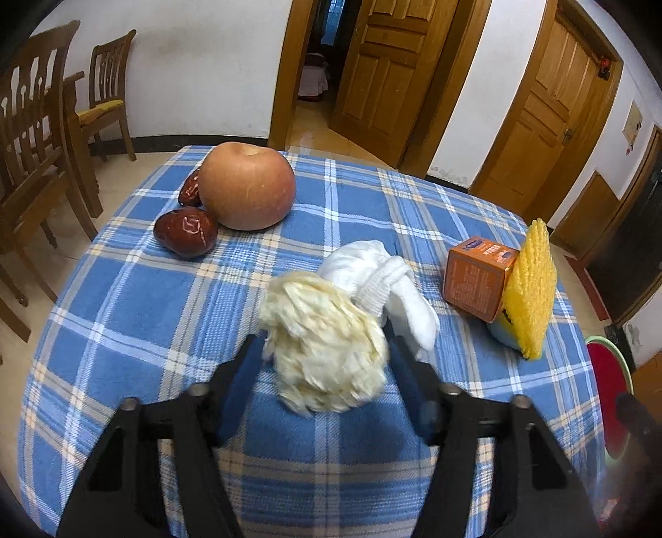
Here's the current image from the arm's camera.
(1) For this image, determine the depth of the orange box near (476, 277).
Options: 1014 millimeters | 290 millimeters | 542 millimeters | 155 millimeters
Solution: 155 millimeters
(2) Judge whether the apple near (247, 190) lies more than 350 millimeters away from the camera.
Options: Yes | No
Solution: No
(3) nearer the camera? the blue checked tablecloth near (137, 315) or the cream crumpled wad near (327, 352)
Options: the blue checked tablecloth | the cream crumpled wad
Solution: the cream crumpled wad
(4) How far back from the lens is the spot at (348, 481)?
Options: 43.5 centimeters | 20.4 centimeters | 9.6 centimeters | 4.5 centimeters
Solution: 9.6 centimeters
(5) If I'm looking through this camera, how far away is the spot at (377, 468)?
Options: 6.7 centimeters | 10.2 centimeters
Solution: 10.2 centimeters
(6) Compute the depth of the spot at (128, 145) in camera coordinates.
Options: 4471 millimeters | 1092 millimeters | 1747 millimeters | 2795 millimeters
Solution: 1092 millimeters
